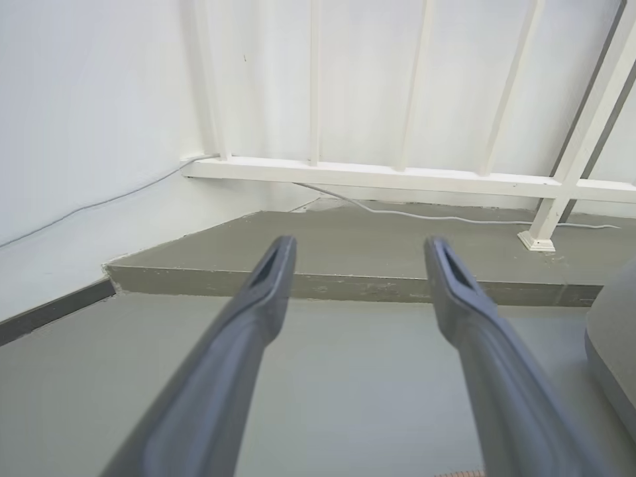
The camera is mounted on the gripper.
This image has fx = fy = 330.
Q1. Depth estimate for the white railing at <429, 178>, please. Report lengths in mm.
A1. About 682 mm.

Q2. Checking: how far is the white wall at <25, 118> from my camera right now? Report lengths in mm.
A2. About 503 mm.

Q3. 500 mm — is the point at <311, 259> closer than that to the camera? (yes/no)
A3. No.

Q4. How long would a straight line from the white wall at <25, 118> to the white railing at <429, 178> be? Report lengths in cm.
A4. About 71.1 cm.

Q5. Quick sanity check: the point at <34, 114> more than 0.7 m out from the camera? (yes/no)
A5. No.

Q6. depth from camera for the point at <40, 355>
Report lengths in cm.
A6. About 62.1 cm.

